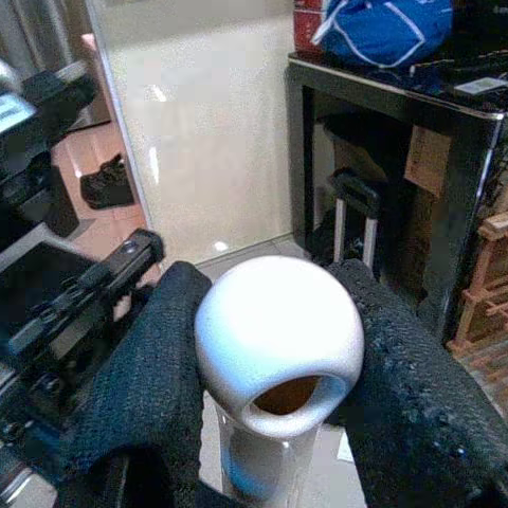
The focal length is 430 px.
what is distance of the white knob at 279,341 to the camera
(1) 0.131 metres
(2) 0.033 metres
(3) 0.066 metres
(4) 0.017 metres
3
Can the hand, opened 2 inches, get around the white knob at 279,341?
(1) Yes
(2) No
1
